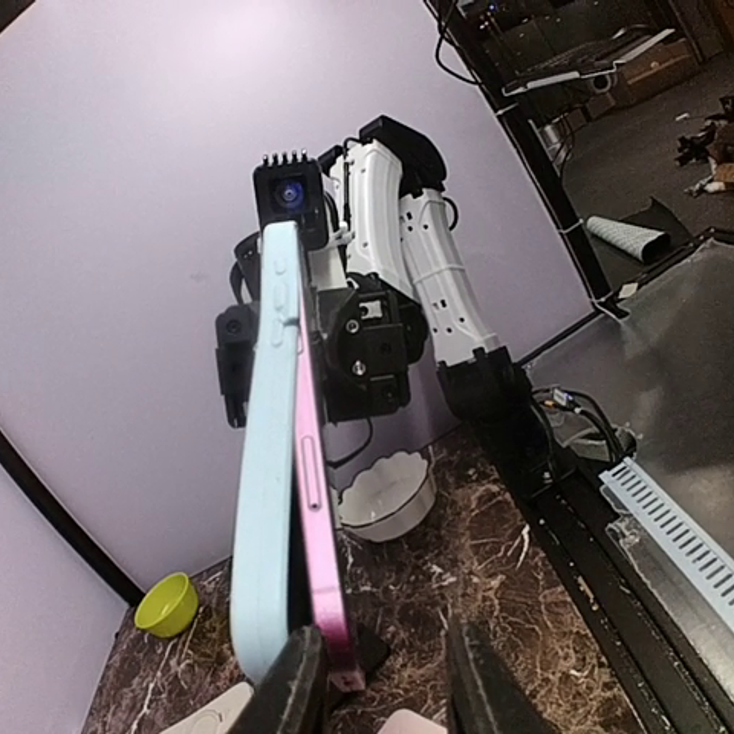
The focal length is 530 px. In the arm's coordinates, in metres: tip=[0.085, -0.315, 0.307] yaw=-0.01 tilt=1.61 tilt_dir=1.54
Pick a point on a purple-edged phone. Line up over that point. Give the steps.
Purple-edged phone: at (331, 618)
Where the gripper would land: below the picture
Error right in the picture ≈ -0.007 m
Error up in the picture ≈ 0.005 m
Picture right, in the arm's axes = (cos(yaw), sin(yaw)) = (cos(-0.01), sin(-0.01)) = (1.000, -0.010)
Picture up, in the arm's axes = (-sin(yaw), cos(yaw)) = (0.010, 1.000)
Move = error right × picture right + error up × picture up = -0.007 × (1.000, -0.010) + 0.005 × (0.010, 1.000) = (-0.007, 0.005) m
Target = tip + move = (0.085, -0.315) + (-0.007, 0.005) = (0.078, -0.310) m
Distance to move = √((-0.007)² + 0.005²) = 0.009 m
Lined up before the move (within 0.02 m)? 0.009 < 0.02, so yes
